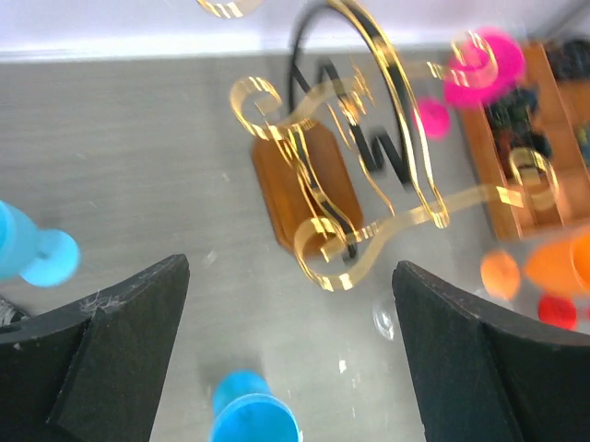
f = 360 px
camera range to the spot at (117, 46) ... 54.9cm
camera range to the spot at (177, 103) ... 55.3cm
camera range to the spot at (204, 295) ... 49.8cm
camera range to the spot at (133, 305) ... 10.0cm
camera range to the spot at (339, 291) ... 53.8cm
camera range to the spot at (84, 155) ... 50.7cm
